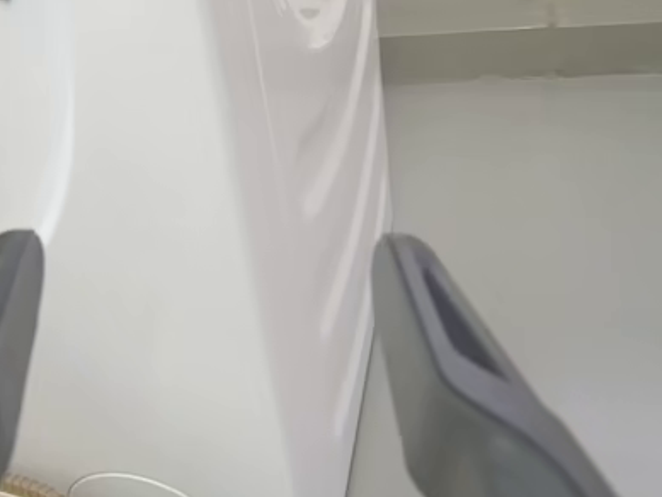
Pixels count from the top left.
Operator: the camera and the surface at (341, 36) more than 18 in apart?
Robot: Yes.
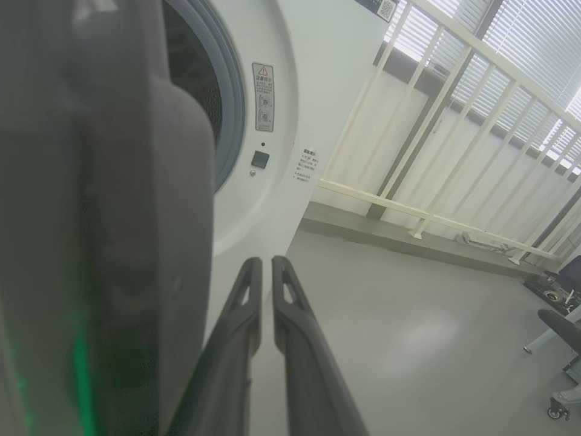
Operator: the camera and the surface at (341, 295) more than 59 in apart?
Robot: No.
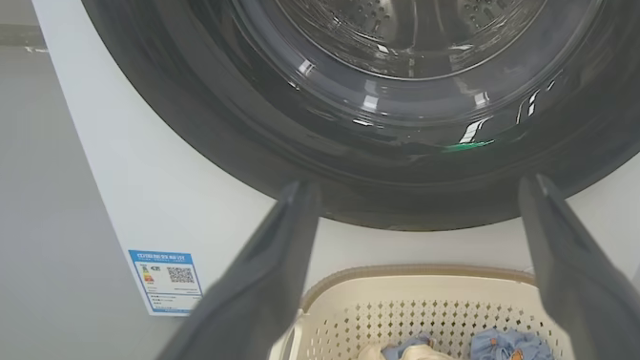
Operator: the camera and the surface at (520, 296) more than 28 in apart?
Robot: No.
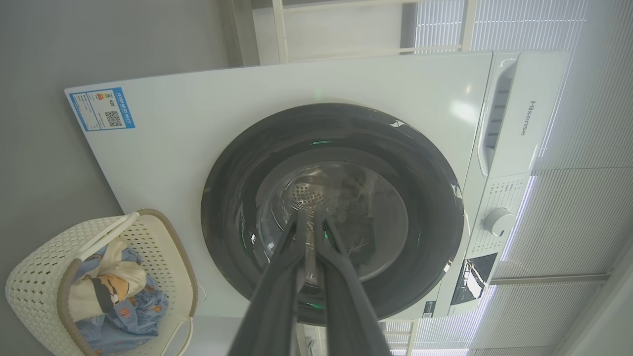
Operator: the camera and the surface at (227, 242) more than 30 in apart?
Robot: No.
